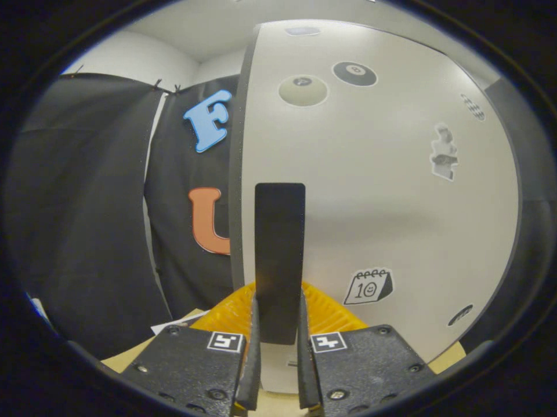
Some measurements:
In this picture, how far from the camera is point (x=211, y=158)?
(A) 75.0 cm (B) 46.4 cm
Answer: (A) 75.0 cm
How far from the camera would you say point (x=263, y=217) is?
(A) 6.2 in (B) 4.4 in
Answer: (B) 4.4 in
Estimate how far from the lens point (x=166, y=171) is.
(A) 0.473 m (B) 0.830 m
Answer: (B) 0.830 m
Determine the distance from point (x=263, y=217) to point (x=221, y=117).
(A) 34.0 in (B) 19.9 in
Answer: (A) 34.0 in
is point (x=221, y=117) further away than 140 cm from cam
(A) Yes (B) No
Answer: (B) No
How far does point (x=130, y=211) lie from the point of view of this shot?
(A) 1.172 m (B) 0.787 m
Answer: (B) 0.787 m
